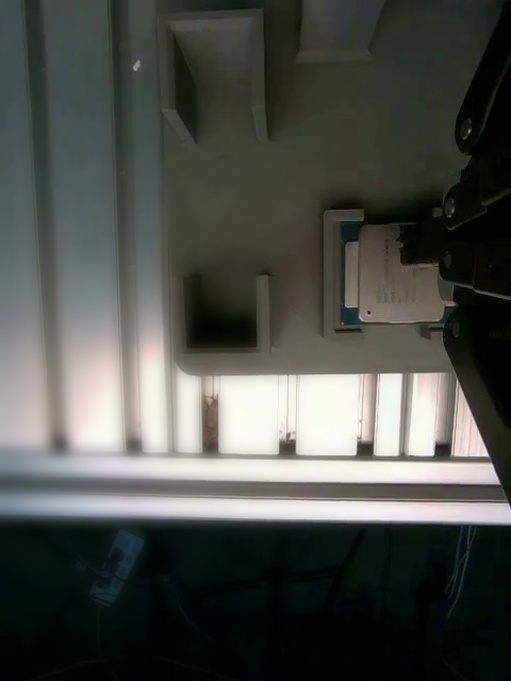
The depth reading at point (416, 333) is 18.9 cm.
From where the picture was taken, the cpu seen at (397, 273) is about 17.4 cm away.
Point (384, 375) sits 20.1 cm from the camera.
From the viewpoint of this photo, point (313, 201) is 18.4 cm away.
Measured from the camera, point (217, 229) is 18.7 cm away.
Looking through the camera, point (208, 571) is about 113.1 cm away.
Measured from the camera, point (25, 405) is 21.0 cm away.
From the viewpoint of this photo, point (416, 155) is 17.9 cm away.
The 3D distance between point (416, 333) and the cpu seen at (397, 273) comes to 3.2 cm.
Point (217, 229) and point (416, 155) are 9.1 cm apart.
